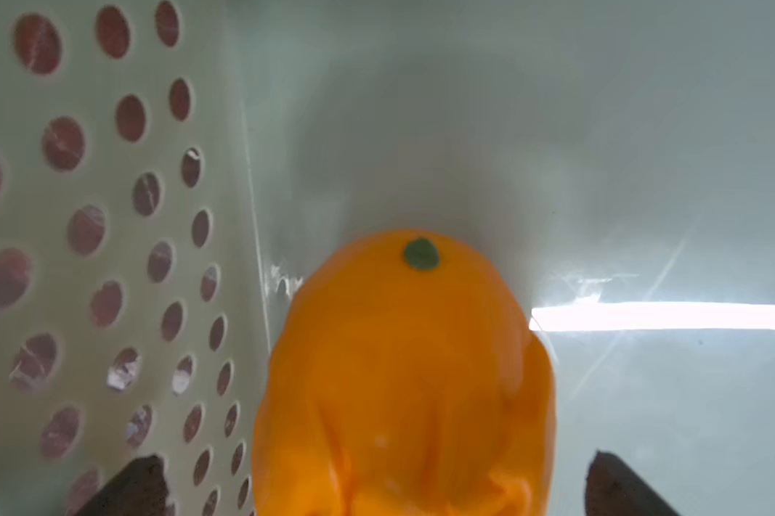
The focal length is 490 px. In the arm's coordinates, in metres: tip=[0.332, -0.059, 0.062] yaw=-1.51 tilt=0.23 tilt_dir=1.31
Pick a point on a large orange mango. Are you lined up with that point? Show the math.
Large orange mango: pixel (406, 412)
Where the gripper would land: (372, 482)
Offset right in the picture ≈ 0.007 m
Offset up in the picture ≈ 0.021 m
Picture right, in the arm's axes = (cos(yaw), sin(yaw)) = (cos(-1.51), sin(-1.51)) = (0.061, -0.998)
Picture up, in the arm's axes = (-sin(yaw), cos(yaw)) = (0.998, 0.061)
Move = offset right × picture right + offset up × picture up = 0.007 × (0.061, -0.998) + 0.021 × (0.998, 0.061) = (0.021, -0.006) m
New position = tip + move = (0.332, -0.059) + (0.021, -0.006) = (0.353, -0.065) m
Length of the move = √(0.021² + (-0.006)²) = 0.022 m
Lined up (within 0.02 m)? 0.022 ≥ 0.02, so no
